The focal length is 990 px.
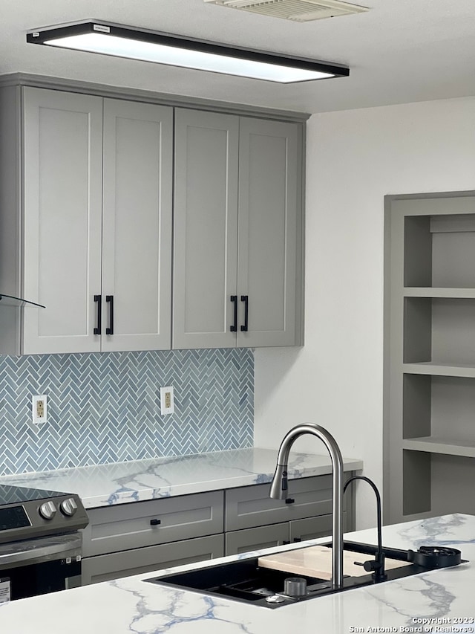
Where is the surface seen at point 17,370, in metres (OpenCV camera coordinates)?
(-0.91, 0.22, 4.09)

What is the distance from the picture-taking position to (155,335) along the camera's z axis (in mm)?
4156

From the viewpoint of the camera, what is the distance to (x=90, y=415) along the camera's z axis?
14.3ft

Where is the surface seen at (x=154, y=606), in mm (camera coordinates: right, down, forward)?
(-182, 629, 2158)

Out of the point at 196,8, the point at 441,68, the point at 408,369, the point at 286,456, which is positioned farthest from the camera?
the point at 408,369

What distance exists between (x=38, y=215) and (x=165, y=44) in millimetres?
1035

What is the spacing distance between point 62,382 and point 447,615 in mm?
2486

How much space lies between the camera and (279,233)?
464 centimetres

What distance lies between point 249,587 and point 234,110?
2.47m

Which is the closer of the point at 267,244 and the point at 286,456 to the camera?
the point at 286,456

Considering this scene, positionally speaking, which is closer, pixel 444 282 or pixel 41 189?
pixel 41 189

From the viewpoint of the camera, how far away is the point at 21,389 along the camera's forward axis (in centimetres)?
411

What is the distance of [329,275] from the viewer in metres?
4.68

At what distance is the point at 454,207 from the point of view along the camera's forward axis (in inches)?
169

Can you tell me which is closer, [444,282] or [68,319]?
[68,319]

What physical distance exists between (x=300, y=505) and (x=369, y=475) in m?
0.39

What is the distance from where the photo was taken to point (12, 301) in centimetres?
370

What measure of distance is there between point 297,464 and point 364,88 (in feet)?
5.41

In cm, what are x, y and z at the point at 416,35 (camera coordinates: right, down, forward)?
(56, -88, 310)

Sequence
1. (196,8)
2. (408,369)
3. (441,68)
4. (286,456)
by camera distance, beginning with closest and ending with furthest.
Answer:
(286,456) → (196,8) → (441,68) → (408,369)

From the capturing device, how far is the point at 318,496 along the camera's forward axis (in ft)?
14.5

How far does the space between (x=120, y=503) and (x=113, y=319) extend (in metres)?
0.77

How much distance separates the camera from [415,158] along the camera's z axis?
436 cm
